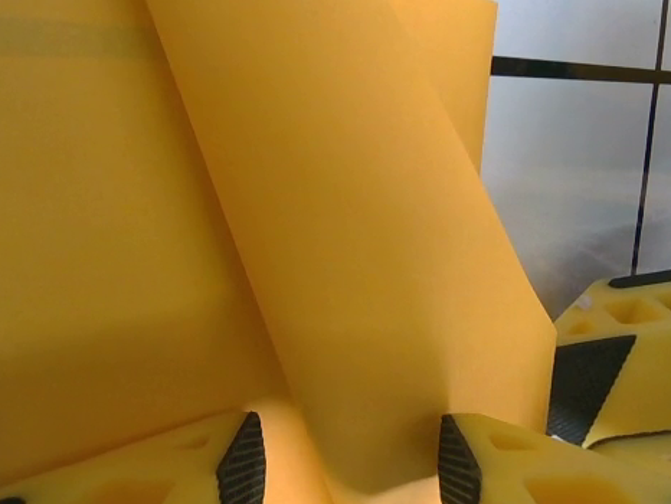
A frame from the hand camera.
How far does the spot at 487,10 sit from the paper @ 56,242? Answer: 0.087 metres
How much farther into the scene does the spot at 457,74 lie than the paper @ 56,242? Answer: 0.034 metres
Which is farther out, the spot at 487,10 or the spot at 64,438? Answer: the spot at 487,10
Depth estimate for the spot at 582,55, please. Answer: 0.137 metres
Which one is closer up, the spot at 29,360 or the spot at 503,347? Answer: the spot at 29,360
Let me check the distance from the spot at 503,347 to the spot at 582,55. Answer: 0.081 metres
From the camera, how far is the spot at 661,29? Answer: 0.161 metres
